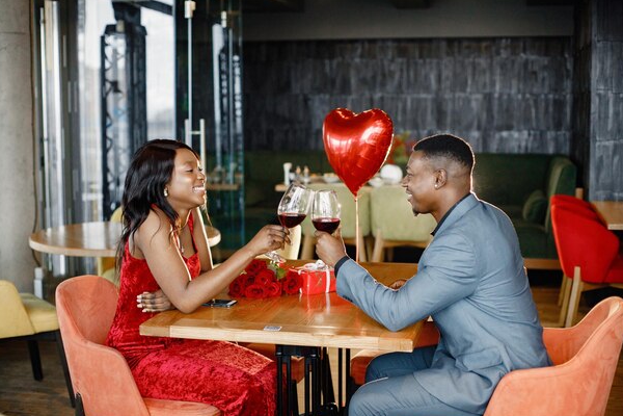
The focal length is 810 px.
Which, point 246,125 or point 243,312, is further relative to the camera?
point 246,125

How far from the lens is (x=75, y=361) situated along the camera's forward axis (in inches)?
99.3

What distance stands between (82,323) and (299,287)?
732 mm

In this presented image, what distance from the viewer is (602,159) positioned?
665 centimetres

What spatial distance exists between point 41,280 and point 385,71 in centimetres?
519

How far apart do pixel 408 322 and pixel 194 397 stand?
729mm

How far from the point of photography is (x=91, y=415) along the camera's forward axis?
256 cm

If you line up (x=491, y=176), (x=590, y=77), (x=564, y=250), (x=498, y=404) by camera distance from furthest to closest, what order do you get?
(x=491, y=176) → (x=590, y=77) → (x=564, y=250) → (x=498, y=404)

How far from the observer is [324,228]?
8.04 feet

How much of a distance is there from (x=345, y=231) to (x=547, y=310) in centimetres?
213

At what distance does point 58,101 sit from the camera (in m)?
6.42

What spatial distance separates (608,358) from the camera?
7.33 ft

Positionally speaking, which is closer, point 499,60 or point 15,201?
point 15,201

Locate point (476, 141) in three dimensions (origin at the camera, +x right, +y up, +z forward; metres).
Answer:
(1.91, 0.77, 9.42)

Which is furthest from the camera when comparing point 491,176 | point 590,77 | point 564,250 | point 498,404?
point 491,176

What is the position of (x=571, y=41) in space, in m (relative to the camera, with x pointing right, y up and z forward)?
(2.89, 1.85, 9.03)

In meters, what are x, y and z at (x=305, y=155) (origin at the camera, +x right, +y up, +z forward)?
(-0.07, 0.62, 9.60)

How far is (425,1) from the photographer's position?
9.20 metres

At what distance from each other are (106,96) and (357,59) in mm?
3923

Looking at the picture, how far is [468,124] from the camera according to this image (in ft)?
31.0

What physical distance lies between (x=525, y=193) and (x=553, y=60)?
166 centimetres

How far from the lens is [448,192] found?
2370mm

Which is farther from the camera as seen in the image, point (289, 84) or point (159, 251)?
point (289, 84)
